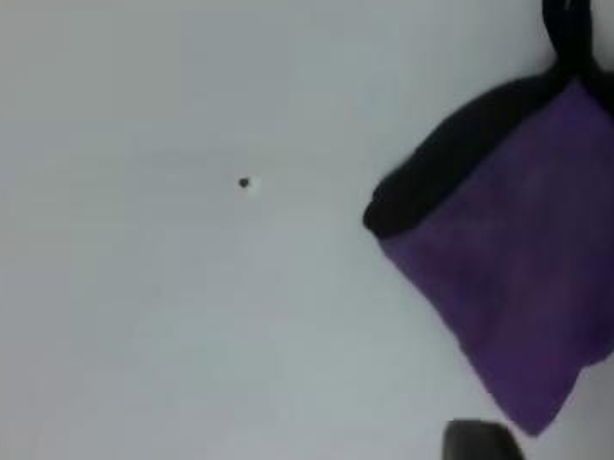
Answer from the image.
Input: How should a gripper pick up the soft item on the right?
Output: Pinch a fold of the fabric gently and lift it slowly so that it doesn't slip.
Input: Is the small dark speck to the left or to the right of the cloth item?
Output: Left
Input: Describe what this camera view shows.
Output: A purple cloth item with a thick black edge and a black loop lies on a plain, pale surface. A small dark mark sits on the otherwise bare area, and part of a dark object shows at the bottom edge.
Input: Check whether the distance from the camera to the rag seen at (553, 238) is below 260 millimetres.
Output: no
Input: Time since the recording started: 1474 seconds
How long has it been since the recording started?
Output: 1474 seconds
